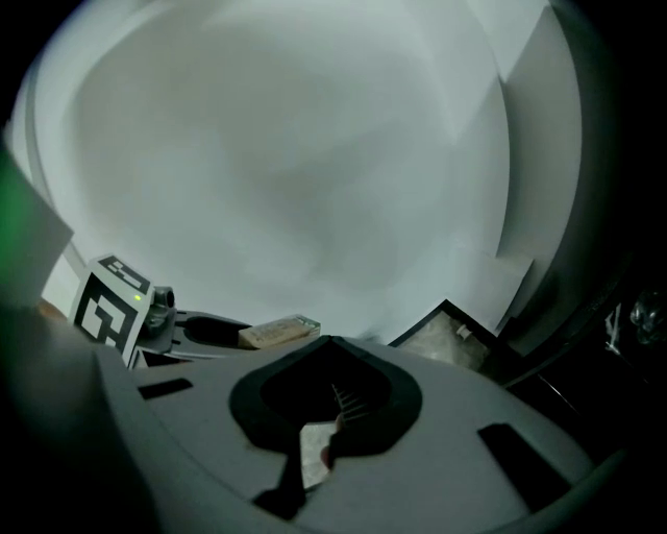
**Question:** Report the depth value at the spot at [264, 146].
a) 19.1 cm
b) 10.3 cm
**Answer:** a

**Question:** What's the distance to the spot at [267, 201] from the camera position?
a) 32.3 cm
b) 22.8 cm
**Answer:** b

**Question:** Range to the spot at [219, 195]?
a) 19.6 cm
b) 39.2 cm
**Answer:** a

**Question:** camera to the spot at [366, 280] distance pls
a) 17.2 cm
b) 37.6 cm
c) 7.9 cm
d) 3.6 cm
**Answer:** b

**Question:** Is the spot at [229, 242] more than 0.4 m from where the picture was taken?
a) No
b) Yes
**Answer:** a

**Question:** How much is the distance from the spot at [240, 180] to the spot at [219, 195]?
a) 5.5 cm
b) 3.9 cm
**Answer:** b

